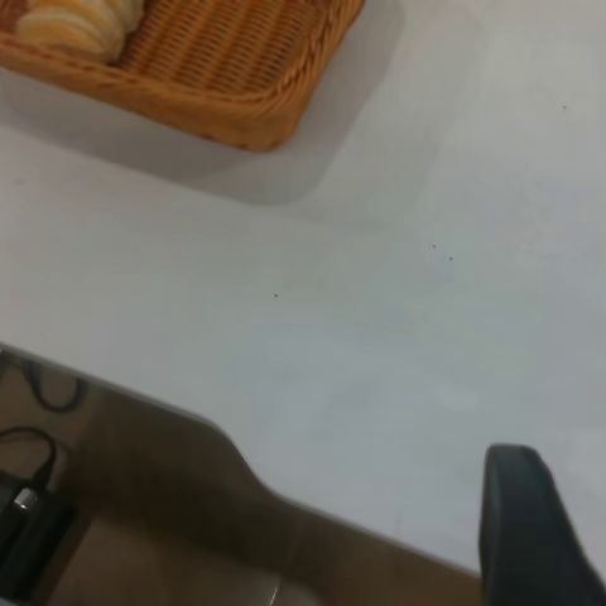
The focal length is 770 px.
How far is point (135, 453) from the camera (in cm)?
126.0
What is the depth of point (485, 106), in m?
0.512
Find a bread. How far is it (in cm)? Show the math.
Pixel: (76, 23)
Edge pixels: (15, 31), (133, 31)
Apparent span = 133 - 15 = 118 px
True span ≈ 7.3 cm
Depth = focal length * true span / apparent span = 770 * 7.3 / 118 = 47.6 cm
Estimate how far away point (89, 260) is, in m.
0.472
